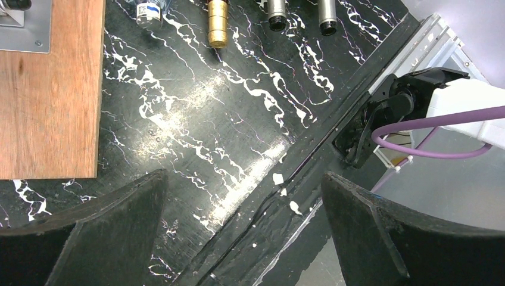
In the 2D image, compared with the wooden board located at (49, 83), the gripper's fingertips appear lower.
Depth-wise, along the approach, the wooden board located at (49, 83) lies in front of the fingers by 20.5 cm.
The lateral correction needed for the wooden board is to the left.
